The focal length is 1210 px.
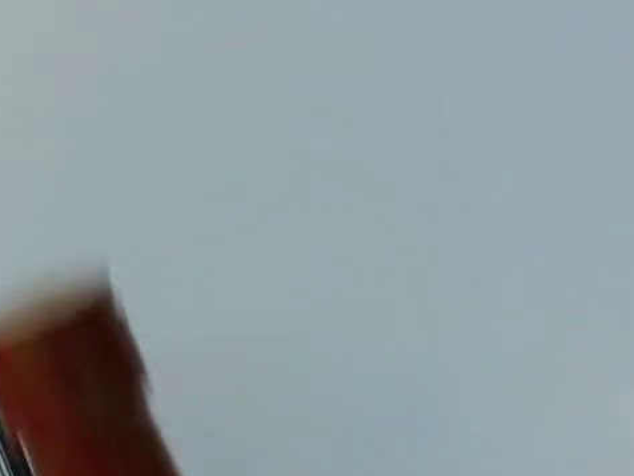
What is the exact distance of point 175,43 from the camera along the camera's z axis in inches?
20.40

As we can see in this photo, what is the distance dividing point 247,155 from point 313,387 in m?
0.122

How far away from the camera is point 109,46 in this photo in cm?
51.8

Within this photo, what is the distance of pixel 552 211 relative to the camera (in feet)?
1.809

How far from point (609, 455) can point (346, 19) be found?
253 mm

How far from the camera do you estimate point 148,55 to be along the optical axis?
519 mm

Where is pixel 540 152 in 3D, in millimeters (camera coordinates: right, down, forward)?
(99, -38, 540)

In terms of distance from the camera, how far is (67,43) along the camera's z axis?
0.517m

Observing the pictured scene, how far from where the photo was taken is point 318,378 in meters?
0.579

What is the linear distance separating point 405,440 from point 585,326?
0.338ft

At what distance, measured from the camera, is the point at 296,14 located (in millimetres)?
515

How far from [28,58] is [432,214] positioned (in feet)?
0.621

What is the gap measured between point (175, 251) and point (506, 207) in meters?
0.152

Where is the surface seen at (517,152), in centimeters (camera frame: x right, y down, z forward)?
(8.9, -3.8, 53.9)

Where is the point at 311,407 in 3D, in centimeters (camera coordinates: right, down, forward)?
(-0.3, 8.2, 58.4)

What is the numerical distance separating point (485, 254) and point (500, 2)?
0.115 meters

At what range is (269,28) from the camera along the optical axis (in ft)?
1.696

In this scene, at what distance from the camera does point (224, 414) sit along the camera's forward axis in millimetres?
584
